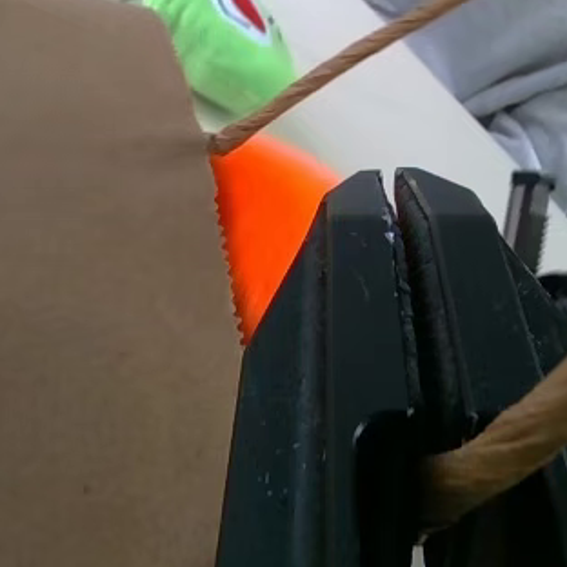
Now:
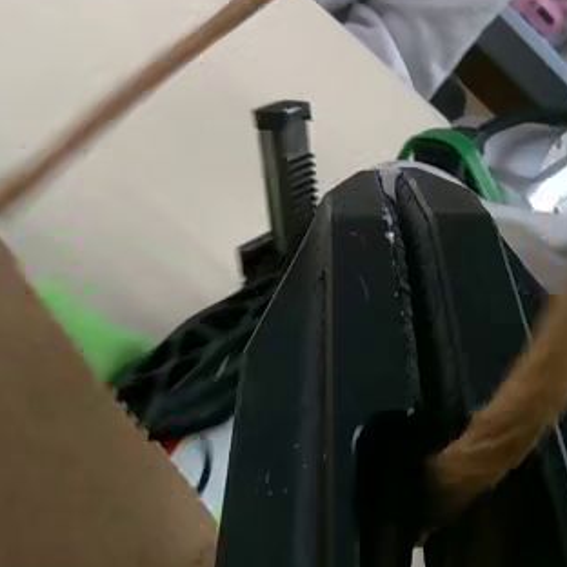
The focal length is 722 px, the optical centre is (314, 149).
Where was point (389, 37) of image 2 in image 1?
[532, 149]
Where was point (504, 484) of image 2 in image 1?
on the gripper
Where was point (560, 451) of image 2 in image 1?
on the gripper
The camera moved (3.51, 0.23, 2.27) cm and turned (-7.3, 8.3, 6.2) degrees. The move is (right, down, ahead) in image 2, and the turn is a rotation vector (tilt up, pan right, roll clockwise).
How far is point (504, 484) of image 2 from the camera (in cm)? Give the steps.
In image 1: it moves with the camera, so can't triangulate
Depth by eye ≈ 5.5 cm
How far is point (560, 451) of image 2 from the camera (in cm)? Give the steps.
In image 1: it moves with the camera, so can't triangulate
Depth by eye ≈ 5.4 cm
